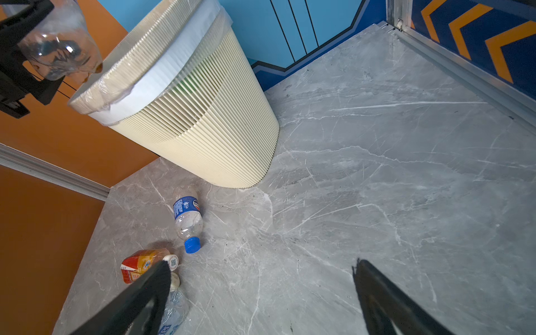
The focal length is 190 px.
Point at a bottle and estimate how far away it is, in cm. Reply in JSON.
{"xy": [188, 221], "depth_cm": 40.4}
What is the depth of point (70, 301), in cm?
56.4
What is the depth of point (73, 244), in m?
0.689
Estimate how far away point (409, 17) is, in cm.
46.4
